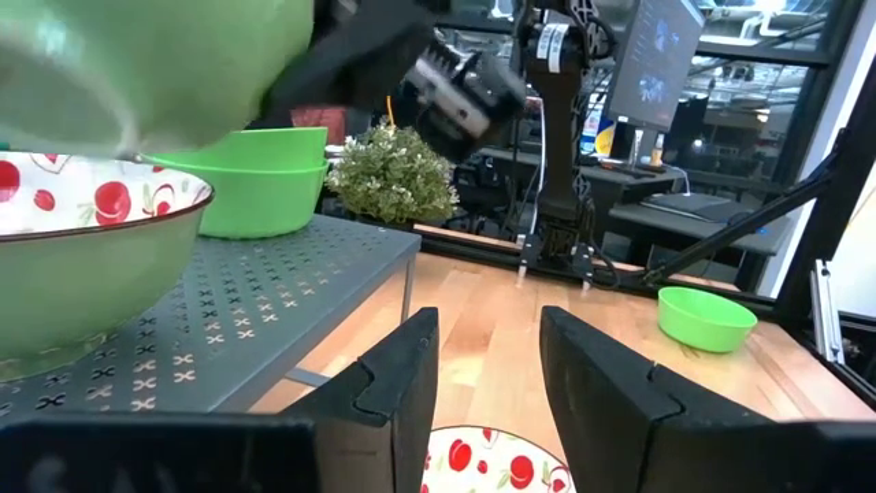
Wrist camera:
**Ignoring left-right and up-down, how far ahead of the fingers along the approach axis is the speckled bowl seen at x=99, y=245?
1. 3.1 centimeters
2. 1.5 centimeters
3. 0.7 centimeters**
1

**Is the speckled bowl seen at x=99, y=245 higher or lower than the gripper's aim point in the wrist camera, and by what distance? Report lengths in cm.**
up: 1.1 centimeters

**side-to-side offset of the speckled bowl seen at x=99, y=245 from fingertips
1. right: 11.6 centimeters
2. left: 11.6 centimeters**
2

